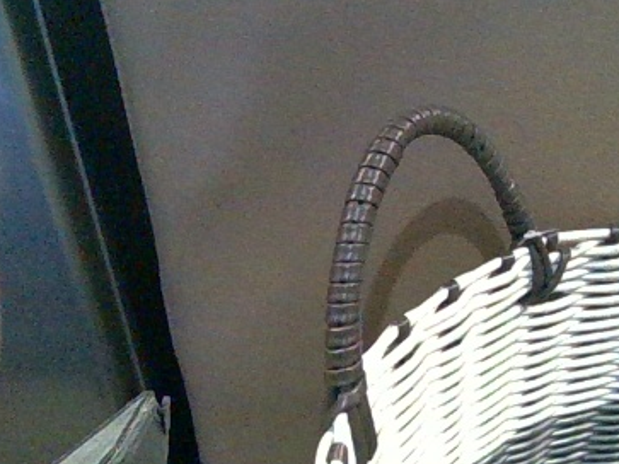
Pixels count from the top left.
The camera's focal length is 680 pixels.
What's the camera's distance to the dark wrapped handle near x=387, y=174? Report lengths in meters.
0.239 m

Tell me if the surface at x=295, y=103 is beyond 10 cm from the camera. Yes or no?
yes

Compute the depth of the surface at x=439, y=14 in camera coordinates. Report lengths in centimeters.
30.5 cm

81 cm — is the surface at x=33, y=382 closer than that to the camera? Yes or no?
yes

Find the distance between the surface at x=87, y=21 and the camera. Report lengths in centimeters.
34.4 cm

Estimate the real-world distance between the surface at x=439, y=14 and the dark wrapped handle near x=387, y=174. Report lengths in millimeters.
106 mm

